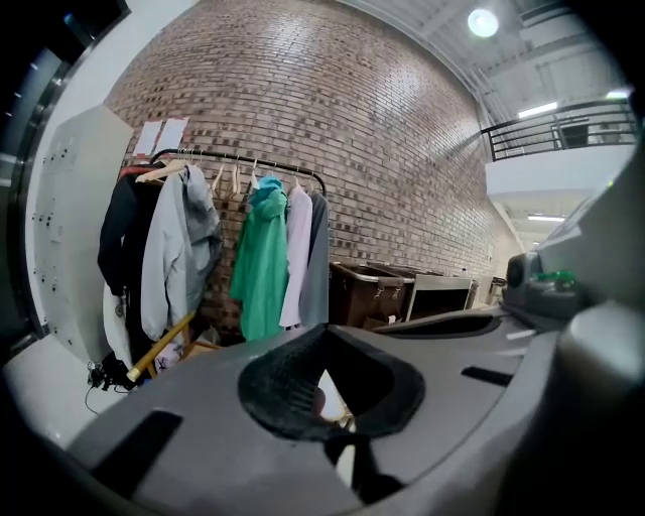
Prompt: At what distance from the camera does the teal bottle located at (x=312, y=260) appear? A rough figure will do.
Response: No teal bottle in view, so I can't say.

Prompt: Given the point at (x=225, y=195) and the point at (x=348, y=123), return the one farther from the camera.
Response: The point at (x=348, y=123).

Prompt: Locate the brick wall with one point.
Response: (x=382, y=122)

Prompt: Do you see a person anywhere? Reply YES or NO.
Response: NO

